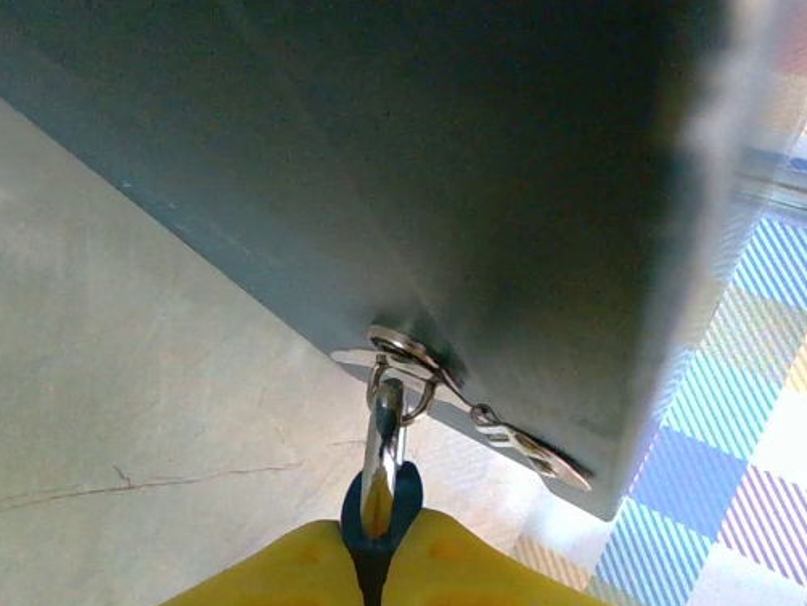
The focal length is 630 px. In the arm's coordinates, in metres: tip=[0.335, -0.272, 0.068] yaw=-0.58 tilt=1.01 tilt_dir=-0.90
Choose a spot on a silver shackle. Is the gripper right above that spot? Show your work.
Silver shackle: at (383, 421)
Where the gripper would land: (143, 419)
Gap right in the picture ≈ 0.013 m
Gap up in the picture ≈ 0.013 m
Picture right, in the arm's axes = (cos(yaw), sin(yaw)) = (cos(-0.58), sin(-0.58)) = (0.836, -0.548)
Picture up, in the arm's axes = (-sin(yaw), cos(yaw)) = (0.548, 0.836)
Move = gap right * picture right + gap up * picture up = 0.013 * (0.836, -0.548) + 0.013 * (0.548, 0.836) = (0.018, 0.004) m
Target = tip + move = (0.335, -0.272) + (0.018, 0.004) = (0.353, -0.268) m
Length of the move = sqrt(0.018^2 + 0.004^2) = 0.018 m
Lined up (within 0.02 m)? 0.018 < 0.02, so yes
